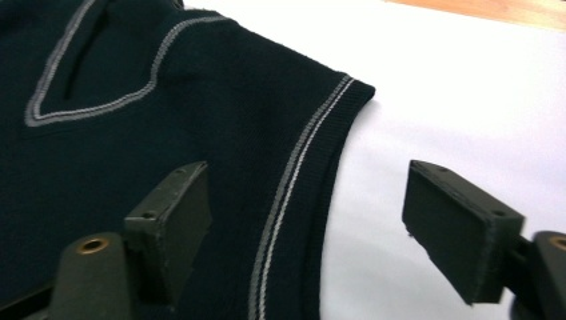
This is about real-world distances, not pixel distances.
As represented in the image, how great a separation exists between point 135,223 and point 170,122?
132 mm

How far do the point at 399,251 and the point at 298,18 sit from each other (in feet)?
0.68

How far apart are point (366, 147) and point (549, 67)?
150 millimetres

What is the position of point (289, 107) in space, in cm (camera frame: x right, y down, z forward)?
(0.4, -3.3, 18.3)

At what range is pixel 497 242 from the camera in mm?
66

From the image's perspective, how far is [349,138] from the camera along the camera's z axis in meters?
0.18

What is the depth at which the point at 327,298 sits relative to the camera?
0.424 ft

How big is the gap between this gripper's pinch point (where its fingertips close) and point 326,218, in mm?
45

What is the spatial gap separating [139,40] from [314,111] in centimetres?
16.6

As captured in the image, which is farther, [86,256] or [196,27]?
[196,27]

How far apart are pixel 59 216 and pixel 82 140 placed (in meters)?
0.05

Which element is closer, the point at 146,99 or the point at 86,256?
the point at 86,256

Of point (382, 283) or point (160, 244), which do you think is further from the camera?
point (382, 283)

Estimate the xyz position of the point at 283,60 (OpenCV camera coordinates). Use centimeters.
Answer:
(0.1, -6.7, 19.7)

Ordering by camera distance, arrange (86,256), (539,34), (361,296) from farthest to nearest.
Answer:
(539,34) → (361,296) → (86,256)

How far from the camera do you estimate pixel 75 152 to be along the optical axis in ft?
0.59

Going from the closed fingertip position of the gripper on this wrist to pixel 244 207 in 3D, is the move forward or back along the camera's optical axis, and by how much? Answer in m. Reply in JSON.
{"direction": "forward", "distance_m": 0.040}

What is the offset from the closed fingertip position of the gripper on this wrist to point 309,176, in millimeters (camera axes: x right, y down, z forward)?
(6, 3, 48)

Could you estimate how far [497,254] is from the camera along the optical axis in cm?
6.7

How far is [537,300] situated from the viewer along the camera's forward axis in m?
0.06

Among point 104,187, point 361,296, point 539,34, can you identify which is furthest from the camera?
point 539,34

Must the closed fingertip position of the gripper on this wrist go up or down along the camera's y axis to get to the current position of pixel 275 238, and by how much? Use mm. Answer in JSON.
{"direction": "down", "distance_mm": 32}

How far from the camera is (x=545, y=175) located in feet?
0.51

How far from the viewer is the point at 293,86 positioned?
190mm

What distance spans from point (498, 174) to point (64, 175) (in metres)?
0.25

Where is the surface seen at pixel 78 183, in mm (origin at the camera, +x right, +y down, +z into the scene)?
(-119, 14, 168)

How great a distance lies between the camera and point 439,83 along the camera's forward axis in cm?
19.8
